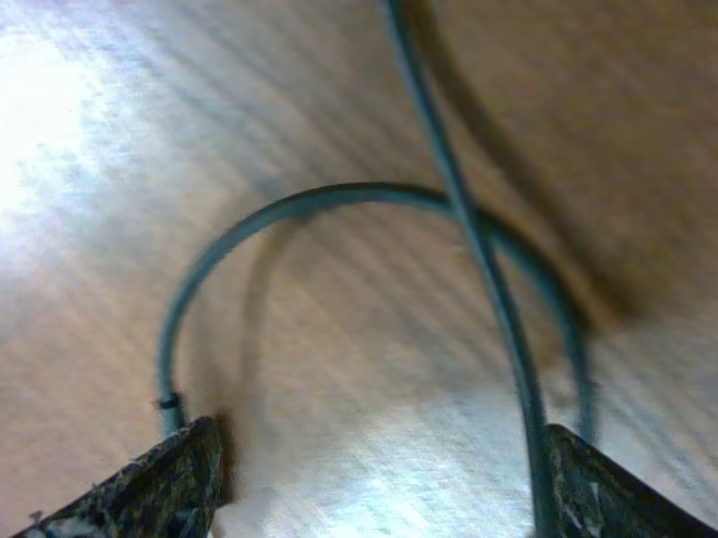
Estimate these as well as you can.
### I want to know how far point (24, 401) is from the camera.
Roughly 164 mm.

### I want to know how far point (60, 458) is from the camera.
Roughly 167 mm.

### I want to know how far point (633, 214) is from the camera.
Roughly 94 mm.

